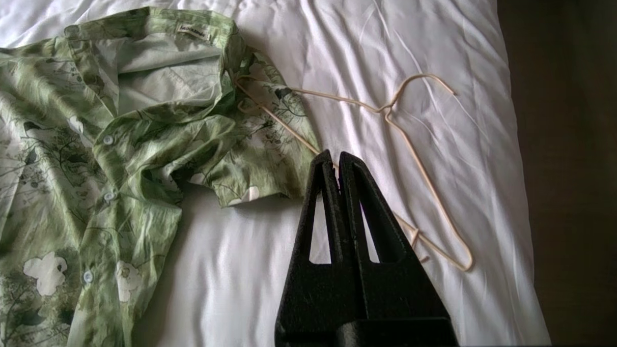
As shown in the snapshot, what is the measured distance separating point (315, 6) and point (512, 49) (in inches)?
47.96

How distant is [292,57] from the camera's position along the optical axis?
52.2 cm

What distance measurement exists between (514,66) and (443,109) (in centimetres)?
115.6

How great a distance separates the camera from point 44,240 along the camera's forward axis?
0.39 meters

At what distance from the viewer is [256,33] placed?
1.796 ft

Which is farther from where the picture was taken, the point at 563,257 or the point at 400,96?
the point at 563,257

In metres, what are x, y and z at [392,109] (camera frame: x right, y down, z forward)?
(0.121, -0.093, 0.471)

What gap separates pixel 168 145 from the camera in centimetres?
40.0

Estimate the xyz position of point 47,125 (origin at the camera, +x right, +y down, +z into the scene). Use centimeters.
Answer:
(-36.1, -6.6, 45.0)

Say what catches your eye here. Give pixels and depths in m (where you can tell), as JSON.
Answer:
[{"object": "hanger", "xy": [417, 163]}, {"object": "shirt", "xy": [113, 143], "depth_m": 0.434}]

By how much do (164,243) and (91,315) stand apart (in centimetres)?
10.3

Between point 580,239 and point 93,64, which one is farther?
point 580,239

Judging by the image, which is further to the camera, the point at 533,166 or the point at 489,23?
the point at 533,166

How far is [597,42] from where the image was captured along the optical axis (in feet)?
4.50

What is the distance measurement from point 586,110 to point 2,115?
1692 millimetres

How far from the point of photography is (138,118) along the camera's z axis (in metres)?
0.43

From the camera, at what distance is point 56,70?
488 millimetres

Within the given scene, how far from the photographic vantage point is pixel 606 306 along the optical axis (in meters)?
0.94
